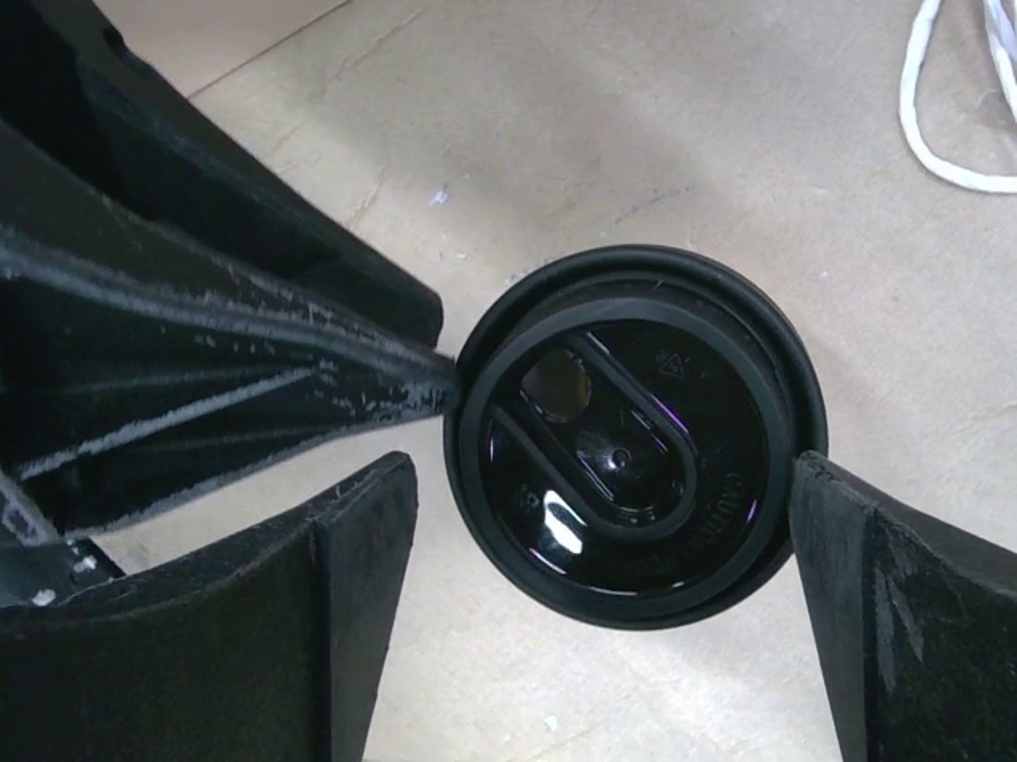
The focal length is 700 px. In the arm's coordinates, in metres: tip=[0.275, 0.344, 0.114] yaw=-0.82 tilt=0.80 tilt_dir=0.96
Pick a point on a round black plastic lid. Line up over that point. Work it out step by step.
Round black plastic lid: at (630, 431)
Spot straight below the gripper: (601, 462)
Gap right in the image ≈ 0.006 m
Gap up in the image ≈ 0.007 m
Image right, in the arm's axes = (cos(yaw), sin(yaw)) = (cos(-0.82), sin(-0.82)) = (0.682, -0.731)
Image up, in the arm's axes = (-sin(yaw), cos(yaw)) = (0.731, 0.682)
Move = gap right * image right + gap up * image up = 0.006 * (0.682, -0.731) + 0.007 * (0.731, 0.682) = (0.009, 0.000) m
Target = tip + move = (0.275, 0.344) + (0.009, 0.000) = (0.284, 0.344) m
Distance to move = sqrt(0.009^2 + 0.000^2) = 0.009 m
Lined up before moving (within 0.02 m)? 0.009 < 0.02, so yes
